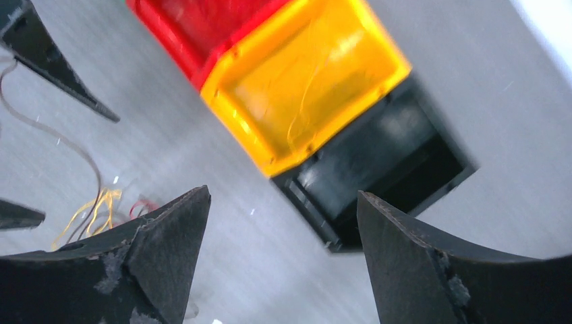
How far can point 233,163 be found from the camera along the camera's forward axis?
362 millimetres

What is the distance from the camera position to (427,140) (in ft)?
1.140

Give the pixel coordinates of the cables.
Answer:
(110, 195)

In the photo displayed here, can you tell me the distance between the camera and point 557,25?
0.353 m

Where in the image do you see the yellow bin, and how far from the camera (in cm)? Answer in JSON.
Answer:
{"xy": [303, 75], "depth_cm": 34.8}

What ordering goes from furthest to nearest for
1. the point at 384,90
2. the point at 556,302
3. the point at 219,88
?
the point at 219,88 > the point at 384,90 > the point at 556,302

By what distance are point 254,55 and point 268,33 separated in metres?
0.033

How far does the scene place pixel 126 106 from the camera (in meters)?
0.349

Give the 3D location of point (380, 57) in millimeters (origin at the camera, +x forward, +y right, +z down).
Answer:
(293, 94, -106)

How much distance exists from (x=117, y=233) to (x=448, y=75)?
38.9cm

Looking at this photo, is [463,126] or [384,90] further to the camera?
[463,126]

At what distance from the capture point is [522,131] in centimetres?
36.9

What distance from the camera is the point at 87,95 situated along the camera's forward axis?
18.9 cm

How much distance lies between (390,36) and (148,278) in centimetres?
36.1

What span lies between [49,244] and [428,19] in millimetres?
548

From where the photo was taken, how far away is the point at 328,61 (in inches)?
13.67

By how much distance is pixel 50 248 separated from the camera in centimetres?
36.9

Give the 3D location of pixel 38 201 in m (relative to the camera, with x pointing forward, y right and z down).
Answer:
(0.360, -0.312, 0.048)
